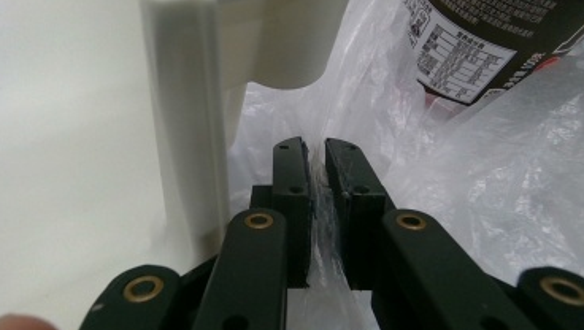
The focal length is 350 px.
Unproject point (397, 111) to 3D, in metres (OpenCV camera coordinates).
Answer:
(0.039, -0.020, 0.128)

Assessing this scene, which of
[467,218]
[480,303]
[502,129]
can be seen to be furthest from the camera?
[502,129]

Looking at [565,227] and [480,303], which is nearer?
[480,303]

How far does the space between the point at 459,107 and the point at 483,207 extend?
1.65 inches

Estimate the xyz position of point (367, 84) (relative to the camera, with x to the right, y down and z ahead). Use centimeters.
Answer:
(2.9, -3.1, 13.5)

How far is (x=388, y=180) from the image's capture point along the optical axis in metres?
0.111

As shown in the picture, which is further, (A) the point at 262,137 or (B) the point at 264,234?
(A) the point at 262,137

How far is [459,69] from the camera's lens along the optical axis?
131mm

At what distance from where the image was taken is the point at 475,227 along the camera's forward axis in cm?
10.7

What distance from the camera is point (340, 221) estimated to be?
0.081 meters

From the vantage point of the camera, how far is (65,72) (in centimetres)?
12.6

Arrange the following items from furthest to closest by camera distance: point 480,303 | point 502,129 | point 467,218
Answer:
1. point 502,129
2. point 467,218
3. point 480,303

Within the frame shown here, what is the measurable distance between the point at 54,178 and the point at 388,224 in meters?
0.101

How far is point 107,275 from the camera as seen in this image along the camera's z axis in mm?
94

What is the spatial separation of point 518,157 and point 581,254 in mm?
35

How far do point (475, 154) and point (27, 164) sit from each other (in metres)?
0.149

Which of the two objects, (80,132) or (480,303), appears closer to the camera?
(480,303)

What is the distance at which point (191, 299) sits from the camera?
0.061m

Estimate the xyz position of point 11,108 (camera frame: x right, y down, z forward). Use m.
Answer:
(-0.098, -0.020, 0.115)

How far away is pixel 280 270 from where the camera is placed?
5.6cm

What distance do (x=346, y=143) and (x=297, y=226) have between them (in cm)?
3.4

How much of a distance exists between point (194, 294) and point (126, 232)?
5.0 centimetres

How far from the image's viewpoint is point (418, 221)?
0.227ft
